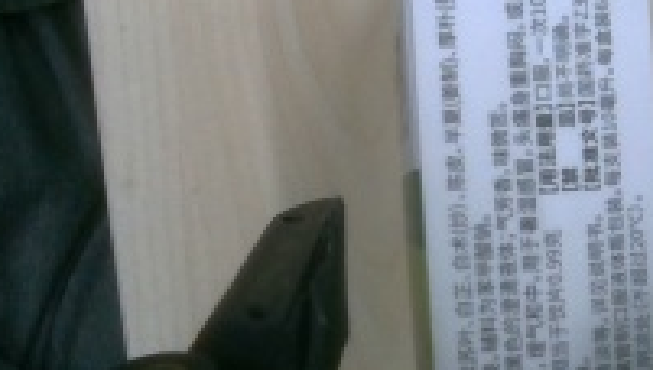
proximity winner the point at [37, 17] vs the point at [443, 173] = point at [443, 173]
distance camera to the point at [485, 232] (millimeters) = 77
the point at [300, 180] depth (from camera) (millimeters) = 169
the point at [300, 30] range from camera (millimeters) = 169
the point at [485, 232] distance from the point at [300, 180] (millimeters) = 95
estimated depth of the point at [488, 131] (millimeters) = 77
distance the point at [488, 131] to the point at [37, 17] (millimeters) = 238
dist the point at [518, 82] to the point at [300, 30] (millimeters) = 100
